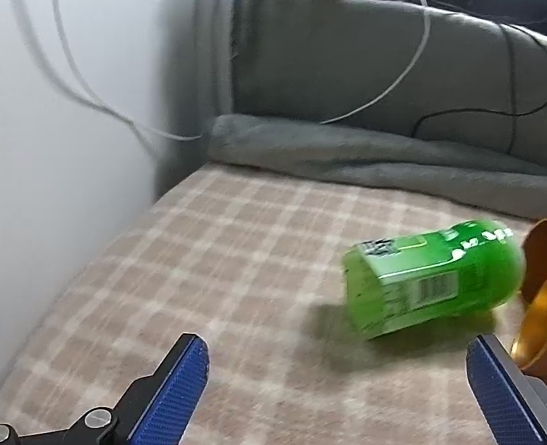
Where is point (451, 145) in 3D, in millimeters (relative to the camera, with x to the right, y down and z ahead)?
(193, -87, 389)

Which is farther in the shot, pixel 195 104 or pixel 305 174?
pixel 195 104

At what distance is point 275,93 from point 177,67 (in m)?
0.12

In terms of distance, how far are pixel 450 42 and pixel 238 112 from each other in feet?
0.86

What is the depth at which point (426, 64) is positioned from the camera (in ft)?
1.20

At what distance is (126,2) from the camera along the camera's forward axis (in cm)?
31.4

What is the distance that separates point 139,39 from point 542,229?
1.363ft

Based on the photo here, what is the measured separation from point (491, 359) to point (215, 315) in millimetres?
195

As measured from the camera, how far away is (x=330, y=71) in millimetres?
409

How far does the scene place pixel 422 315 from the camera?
21.4 centimetres

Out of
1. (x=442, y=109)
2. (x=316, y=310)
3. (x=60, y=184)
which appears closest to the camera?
(x=316, y=310)

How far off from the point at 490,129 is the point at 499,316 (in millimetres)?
225

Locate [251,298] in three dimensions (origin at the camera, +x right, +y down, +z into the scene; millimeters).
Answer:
(-16, 52, 269)

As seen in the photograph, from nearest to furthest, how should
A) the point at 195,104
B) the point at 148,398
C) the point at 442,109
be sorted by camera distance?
the point at 148,398, the point at 442,109, the point at 195,104

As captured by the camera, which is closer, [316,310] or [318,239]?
[316,310]

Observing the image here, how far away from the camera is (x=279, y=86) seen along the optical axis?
43.8 cm

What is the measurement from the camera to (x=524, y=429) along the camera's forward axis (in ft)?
0.20

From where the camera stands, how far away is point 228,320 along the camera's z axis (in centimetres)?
25.1

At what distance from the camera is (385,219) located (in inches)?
13.97

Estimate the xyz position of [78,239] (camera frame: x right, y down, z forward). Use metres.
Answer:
(-0.188, 0.014, 0.339)

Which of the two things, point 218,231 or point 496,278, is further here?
point 218,231

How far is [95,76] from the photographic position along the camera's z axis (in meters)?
0.31

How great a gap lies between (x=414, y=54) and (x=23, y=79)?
0.37m
